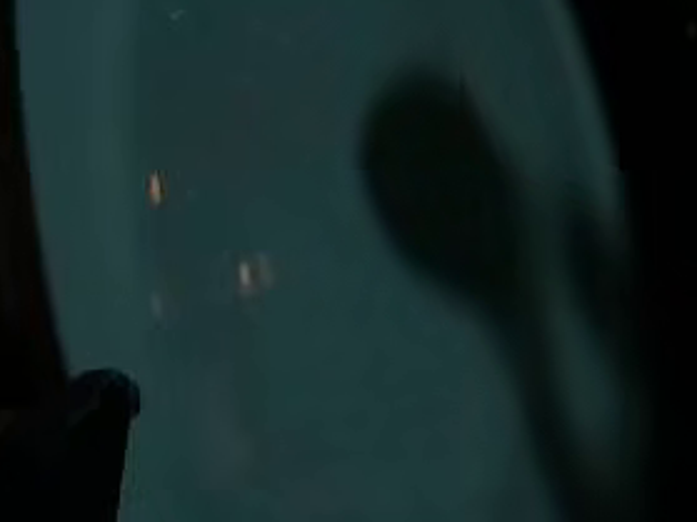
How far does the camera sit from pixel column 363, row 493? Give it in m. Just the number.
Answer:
0.164
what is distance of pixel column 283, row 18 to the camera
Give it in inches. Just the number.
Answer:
6.0
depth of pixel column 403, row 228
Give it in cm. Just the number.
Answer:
13.9
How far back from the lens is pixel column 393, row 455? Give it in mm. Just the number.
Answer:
154
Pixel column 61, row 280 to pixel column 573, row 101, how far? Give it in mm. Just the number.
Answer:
167
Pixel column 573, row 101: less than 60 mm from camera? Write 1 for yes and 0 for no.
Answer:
0
